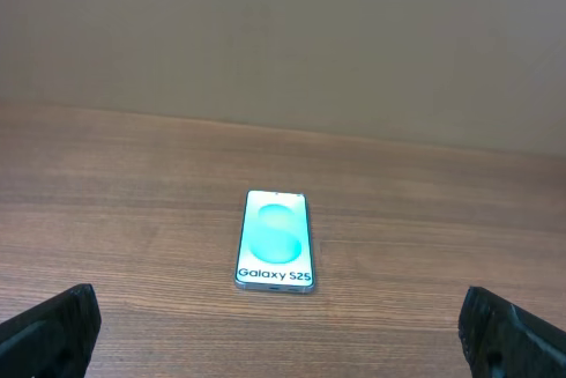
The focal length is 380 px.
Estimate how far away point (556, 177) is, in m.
0.599
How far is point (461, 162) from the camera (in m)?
0.600
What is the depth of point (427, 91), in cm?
60.6
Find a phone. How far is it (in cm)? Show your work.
Pixel: (276, 252)
Endpoints: (241, 239), (311, 244)
Apparent size = sqrt((311 - 241)^2 + (244 - 239)^2) = 70 px
Real size ≈ 6.8 cm
Depth = focal length * real size / apparent size = 380 * 6.8 / 70 = 36.9 cm
